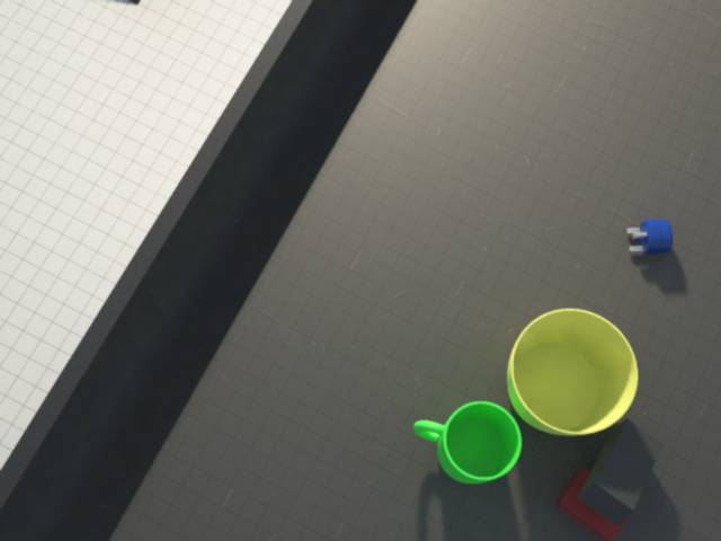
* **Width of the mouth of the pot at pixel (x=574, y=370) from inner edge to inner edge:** 0.123 m
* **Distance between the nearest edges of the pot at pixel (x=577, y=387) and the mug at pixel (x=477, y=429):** 0.016 m
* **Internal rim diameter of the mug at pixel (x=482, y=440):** 0.071 m
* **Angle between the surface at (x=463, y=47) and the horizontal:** 0°
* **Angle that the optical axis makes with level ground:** 73°
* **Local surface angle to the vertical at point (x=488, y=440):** 90°
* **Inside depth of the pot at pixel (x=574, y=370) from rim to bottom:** 0.092 m
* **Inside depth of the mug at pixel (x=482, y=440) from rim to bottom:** 0.085 m
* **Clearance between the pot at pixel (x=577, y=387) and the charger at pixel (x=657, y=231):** 0.128 m
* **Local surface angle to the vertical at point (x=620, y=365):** 7°
